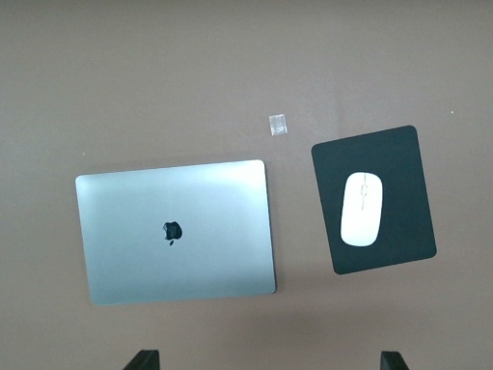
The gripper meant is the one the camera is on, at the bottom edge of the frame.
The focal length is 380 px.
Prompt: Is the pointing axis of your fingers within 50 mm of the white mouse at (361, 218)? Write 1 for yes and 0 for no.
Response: 0

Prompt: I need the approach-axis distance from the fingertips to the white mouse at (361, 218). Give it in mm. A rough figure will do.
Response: about 423 mm

